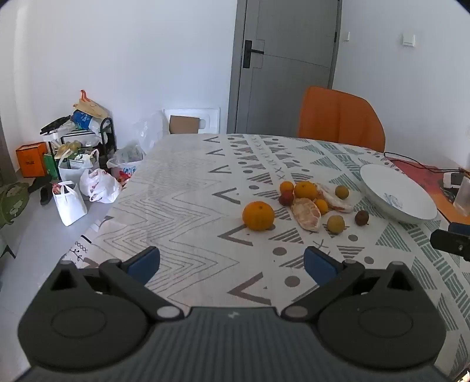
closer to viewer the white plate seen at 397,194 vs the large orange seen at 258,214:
the large orange
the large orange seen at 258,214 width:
4cm
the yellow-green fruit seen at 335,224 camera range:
30cm
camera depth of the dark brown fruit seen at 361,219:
32cm
